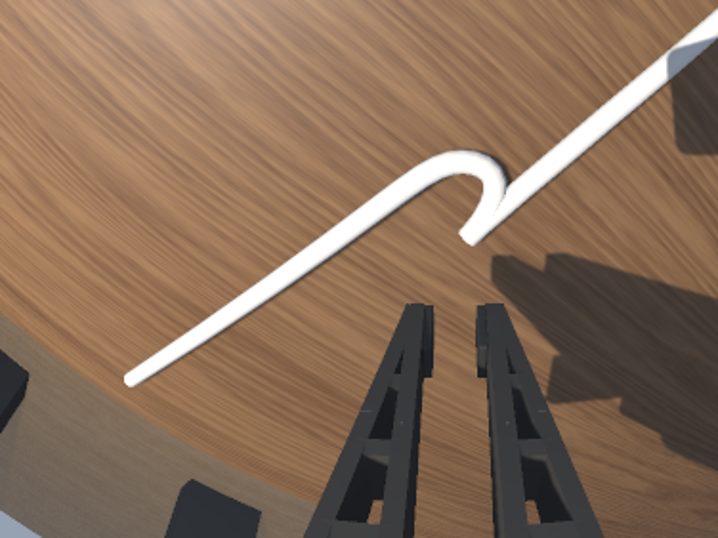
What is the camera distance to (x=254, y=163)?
0.143 metres

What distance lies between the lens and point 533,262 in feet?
0.501

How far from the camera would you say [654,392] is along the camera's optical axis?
188 mm

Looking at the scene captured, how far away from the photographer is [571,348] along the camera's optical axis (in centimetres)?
17.4

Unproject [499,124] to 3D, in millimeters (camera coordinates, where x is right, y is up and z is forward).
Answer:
(39, 40, 128)

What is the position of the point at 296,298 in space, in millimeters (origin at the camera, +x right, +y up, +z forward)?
(-22, -11, 171)

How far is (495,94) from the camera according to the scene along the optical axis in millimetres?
123

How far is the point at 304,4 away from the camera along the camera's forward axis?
0.376 feet

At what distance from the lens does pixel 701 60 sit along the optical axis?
4.22 inches

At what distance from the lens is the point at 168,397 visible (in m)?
0.216

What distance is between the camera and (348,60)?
0.122m
